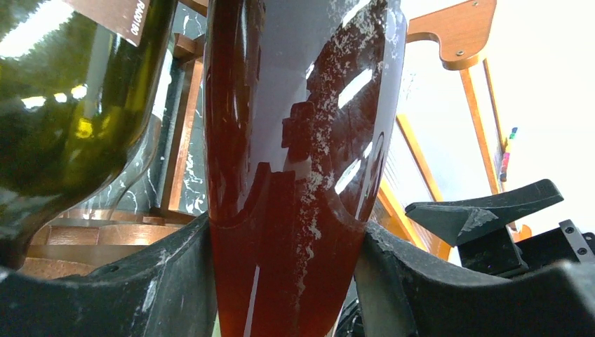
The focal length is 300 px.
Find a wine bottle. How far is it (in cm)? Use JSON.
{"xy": [304, 55], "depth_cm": 8.2}
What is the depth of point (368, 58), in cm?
8.5
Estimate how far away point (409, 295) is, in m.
0.065
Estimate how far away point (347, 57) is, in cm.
8.3
